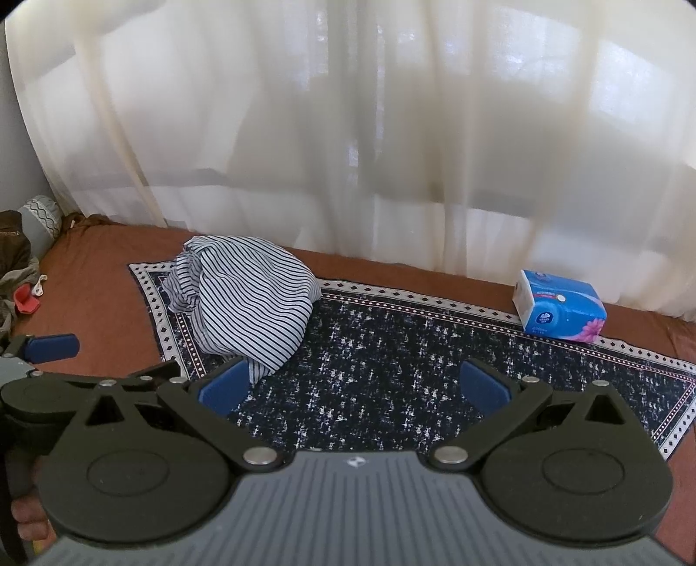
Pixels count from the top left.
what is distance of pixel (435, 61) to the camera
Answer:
10.8 inches from the camera.
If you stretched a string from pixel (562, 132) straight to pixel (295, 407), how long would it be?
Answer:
17.0 inches or so.
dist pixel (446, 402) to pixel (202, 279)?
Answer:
My estimate is 13.0 inches.
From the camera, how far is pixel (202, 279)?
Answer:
15.3 inches.
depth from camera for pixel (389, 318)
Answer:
Roughly 16.1 inches.
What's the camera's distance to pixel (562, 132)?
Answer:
About 11.1 inches from the camera.
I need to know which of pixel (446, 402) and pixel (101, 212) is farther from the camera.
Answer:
That would be pixel (101, 212).
